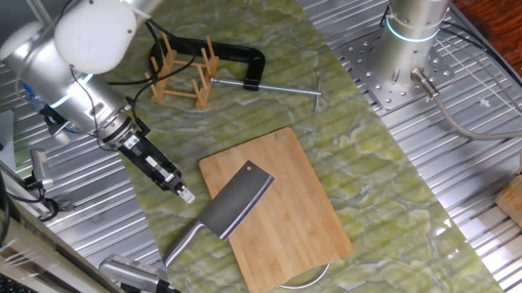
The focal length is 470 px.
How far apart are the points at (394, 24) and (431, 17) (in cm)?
8.6
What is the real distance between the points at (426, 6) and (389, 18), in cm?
11.3
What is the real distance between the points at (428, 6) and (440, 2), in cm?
2.6
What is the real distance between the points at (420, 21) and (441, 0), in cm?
6.2
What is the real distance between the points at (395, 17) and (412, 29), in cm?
4.7
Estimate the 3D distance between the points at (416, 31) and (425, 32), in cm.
2.1
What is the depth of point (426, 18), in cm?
101.8
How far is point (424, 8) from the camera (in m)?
0.992
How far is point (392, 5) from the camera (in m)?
1.051
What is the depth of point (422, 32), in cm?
105.5
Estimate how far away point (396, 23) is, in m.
1.062
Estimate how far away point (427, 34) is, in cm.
106.6
